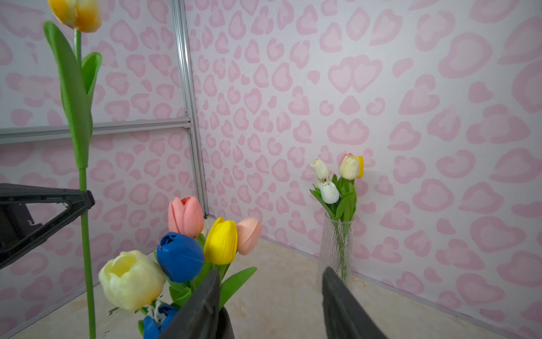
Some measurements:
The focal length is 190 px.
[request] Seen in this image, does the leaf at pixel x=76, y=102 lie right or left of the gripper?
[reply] Left.
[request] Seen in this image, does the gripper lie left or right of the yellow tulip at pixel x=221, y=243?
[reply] Right.
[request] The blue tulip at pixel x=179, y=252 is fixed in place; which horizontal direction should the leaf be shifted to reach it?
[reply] Right.
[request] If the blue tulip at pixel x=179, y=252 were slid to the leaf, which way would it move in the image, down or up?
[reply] Up.
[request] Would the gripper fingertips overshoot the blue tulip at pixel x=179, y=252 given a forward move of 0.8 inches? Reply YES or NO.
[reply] NO.
